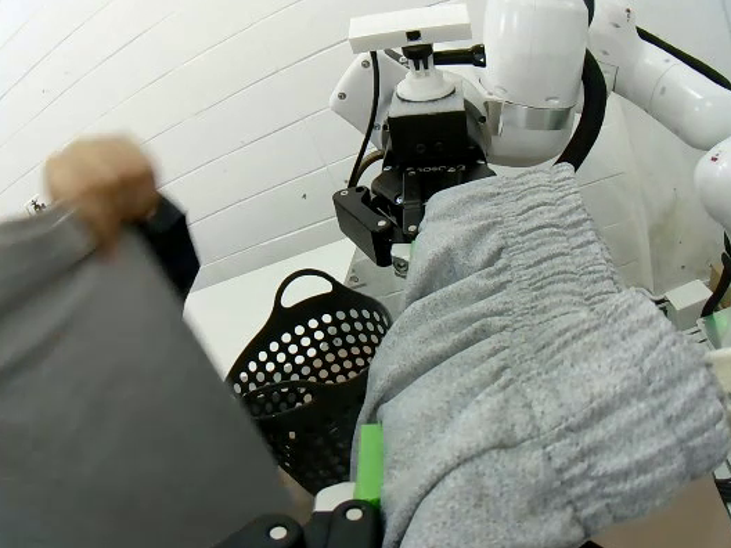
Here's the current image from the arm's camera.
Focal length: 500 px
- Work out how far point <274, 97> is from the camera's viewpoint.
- Around 166.3 cm.
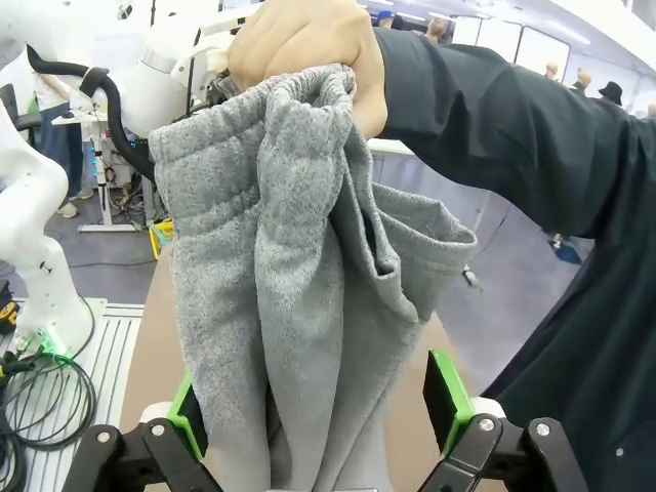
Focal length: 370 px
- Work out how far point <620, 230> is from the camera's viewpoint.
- Around 35.5 cm.
